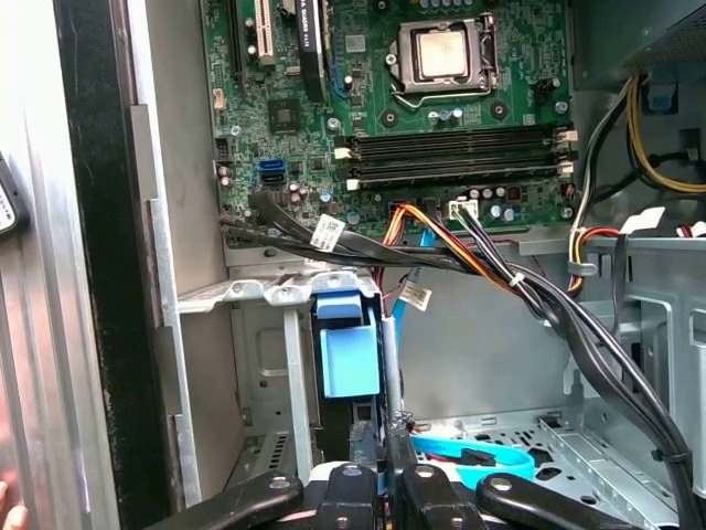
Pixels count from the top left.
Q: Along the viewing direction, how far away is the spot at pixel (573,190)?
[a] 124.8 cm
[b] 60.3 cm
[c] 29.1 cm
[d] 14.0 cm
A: c
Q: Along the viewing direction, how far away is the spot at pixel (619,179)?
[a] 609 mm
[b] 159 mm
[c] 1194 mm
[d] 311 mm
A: d
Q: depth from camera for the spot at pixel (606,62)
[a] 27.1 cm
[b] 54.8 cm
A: a
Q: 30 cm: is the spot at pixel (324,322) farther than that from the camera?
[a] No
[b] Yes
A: a
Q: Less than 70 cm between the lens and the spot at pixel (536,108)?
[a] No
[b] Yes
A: b
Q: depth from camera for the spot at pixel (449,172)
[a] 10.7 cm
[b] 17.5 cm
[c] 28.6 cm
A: c
